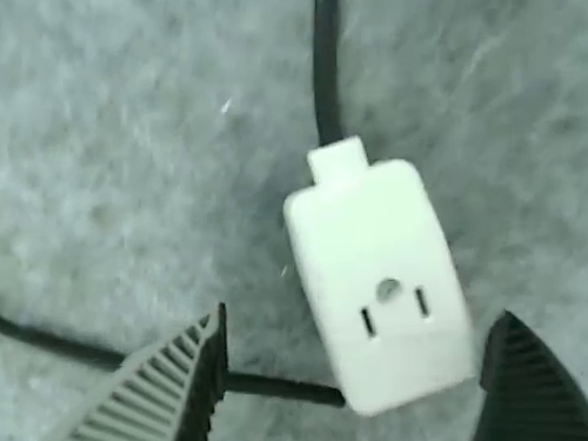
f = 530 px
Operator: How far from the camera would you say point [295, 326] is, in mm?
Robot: 142 mm.
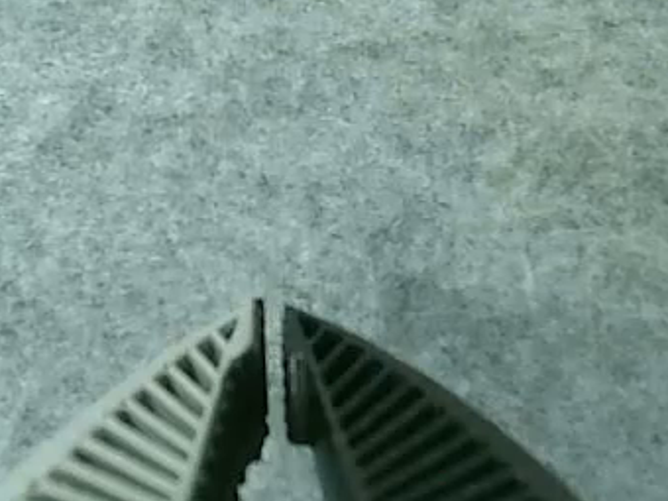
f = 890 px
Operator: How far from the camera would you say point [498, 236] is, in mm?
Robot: 182 mm.
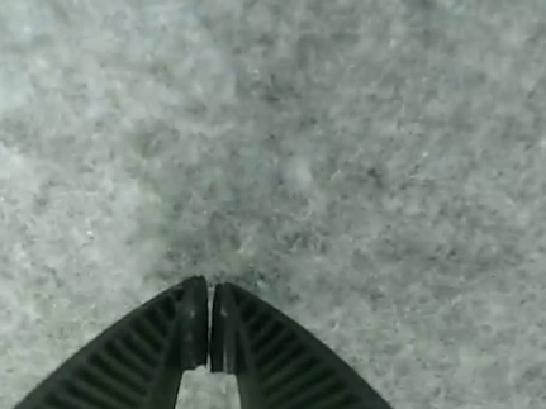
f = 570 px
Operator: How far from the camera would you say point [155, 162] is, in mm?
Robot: 119 mm.
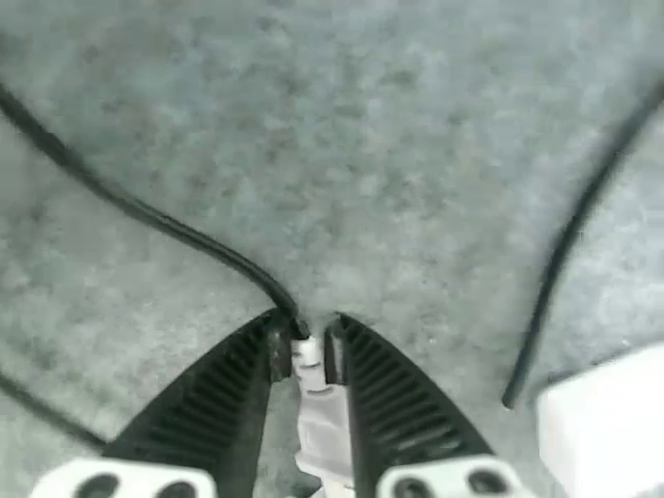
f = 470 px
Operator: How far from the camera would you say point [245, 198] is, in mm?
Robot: 127 mm.
